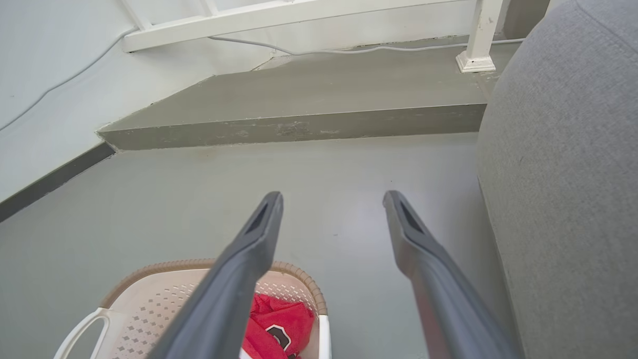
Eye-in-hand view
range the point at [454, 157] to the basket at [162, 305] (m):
0.547
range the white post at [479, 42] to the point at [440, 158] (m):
0.267
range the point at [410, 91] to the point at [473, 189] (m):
0.247
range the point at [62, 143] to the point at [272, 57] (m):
0.641
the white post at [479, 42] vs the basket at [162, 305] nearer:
basket
